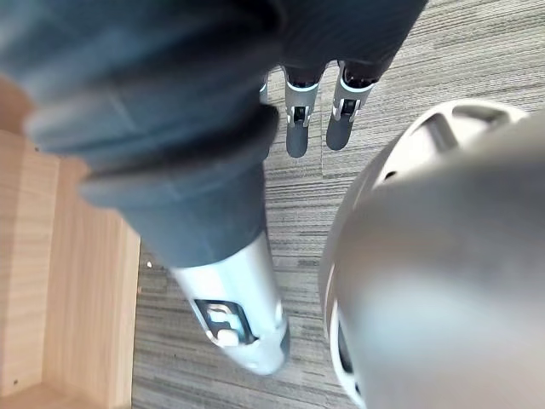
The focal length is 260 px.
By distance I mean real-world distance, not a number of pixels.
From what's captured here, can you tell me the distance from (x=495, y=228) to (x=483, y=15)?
0.68 metres

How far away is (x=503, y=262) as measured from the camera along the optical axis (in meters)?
0.07

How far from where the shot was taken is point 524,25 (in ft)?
1.52

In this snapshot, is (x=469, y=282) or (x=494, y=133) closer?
(x=469, y=282)

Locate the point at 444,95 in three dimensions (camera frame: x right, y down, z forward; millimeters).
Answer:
(362, -240, 513)

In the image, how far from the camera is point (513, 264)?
0.231 ft

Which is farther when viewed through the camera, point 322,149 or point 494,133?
point 322,149

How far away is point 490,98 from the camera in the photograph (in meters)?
0.48

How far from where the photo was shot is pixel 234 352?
3.37 inches

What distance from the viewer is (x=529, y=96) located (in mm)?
453

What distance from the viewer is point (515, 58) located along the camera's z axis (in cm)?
46.7

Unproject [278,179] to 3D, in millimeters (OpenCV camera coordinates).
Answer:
(36, -89, 652)

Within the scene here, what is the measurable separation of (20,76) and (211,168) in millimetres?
32

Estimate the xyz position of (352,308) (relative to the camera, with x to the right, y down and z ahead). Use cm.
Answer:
(3.6, 3.8, 10.5)

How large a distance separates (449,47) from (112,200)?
2.317 feet

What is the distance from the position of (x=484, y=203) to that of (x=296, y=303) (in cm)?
55.9

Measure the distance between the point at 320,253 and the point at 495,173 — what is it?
0.52 meters

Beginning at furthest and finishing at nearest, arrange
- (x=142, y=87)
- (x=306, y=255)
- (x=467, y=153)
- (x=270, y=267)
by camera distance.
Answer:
1. (x=306, y=255)
2. (x=467, y=153)
3. (x=270, y=267)
4. (x=142, y=87)

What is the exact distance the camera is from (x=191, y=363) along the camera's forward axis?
0.70 metres

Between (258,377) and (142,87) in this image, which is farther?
(258,377)

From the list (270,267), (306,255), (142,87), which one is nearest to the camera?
(142,87)

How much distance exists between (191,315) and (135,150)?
762mm

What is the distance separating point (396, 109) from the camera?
1.804ft
